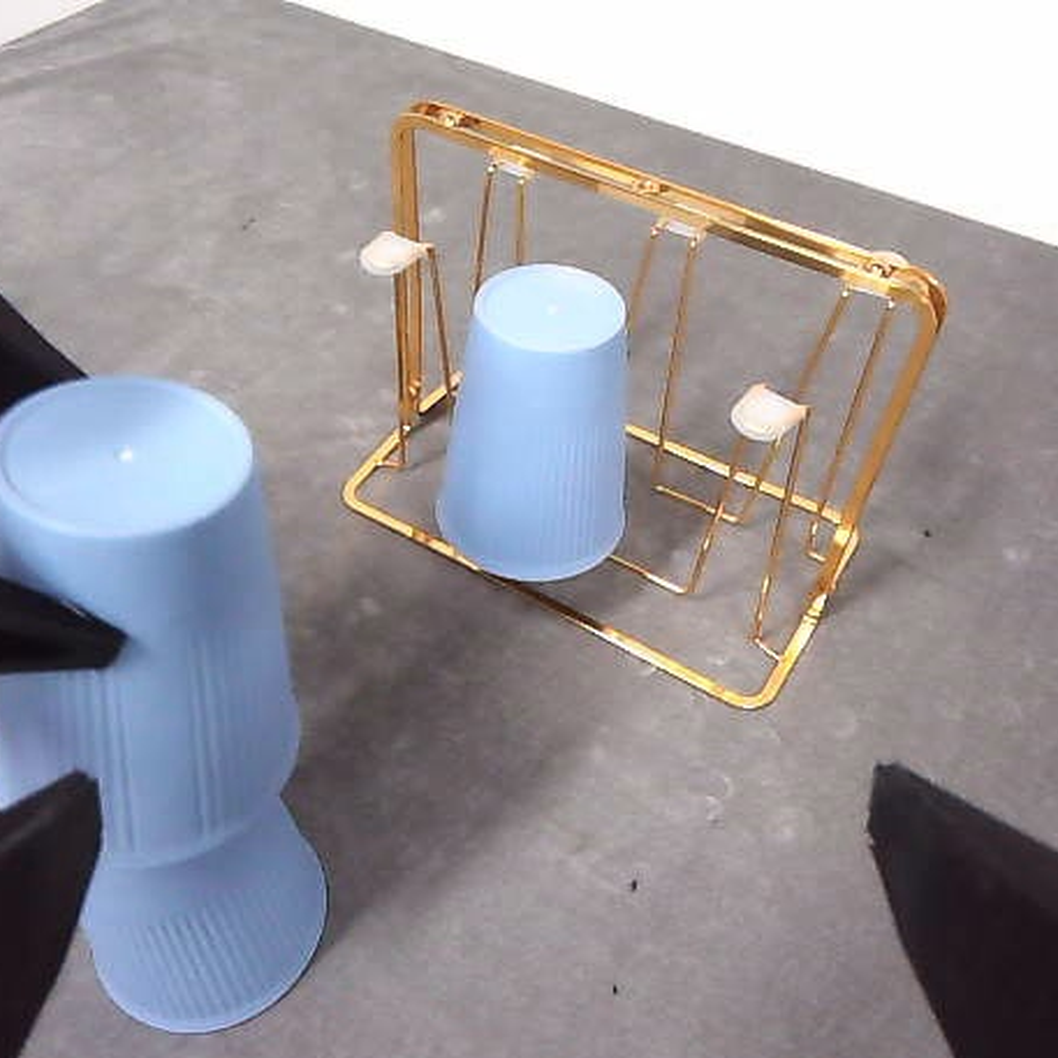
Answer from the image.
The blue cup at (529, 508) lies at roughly 41.1 centimetres from the camera.
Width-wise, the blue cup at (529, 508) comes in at 6.8 centimetres.
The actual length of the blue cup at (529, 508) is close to 12.6 centimetres.
